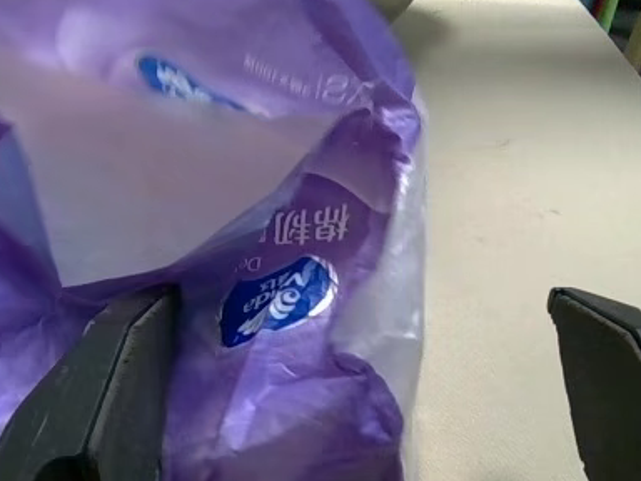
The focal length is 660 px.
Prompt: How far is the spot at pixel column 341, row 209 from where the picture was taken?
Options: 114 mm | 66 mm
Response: 114 mm

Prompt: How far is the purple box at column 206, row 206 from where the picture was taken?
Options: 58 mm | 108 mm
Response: 108 mm

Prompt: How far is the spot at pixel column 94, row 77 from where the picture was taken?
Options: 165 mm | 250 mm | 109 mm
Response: 109 mm

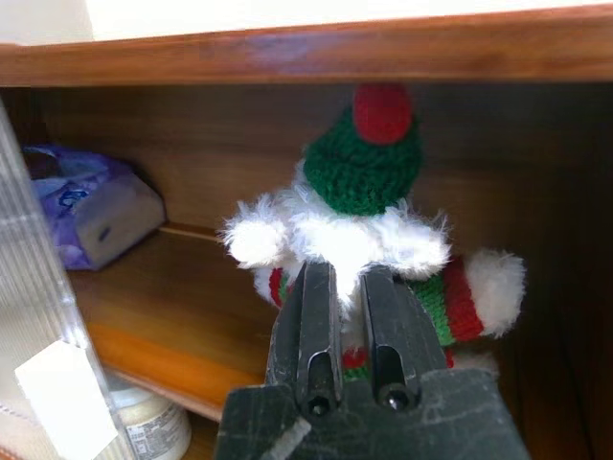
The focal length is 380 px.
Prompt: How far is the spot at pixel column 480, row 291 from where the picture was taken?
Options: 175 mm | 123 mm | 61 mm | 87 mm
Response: 123 mm

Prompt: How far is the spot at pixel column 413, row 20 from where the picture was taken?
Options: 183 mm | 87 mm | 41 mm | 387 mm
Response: 87 mm

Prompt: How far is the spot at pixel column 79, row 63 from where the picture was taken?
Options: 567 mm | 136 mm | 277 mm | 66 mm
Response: 136 mm

